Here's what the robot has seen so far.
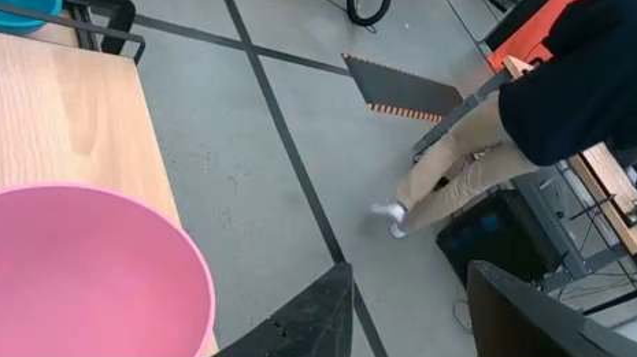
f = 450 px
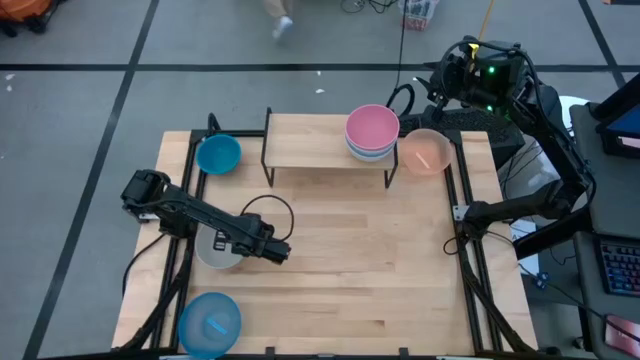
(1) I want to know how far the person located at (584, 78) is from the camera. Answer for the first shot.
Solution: 1.40m
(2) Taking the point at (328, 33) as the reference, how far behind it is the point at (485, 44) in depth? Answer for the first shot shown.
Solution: 2.13m
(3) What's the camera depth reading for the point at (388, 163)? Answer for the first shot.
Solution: 2.63m
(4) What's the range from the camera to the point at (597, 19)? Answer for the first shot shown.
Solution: 1.35m
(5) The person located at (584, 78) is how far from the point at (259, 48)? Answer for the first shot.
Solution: 1.71m
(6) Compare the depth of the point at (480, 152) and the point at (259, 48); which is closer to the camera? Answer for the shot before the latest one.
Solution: the point at (480, 152)
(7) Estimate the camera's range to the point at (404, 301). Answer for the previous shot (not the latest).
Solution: 2.03m
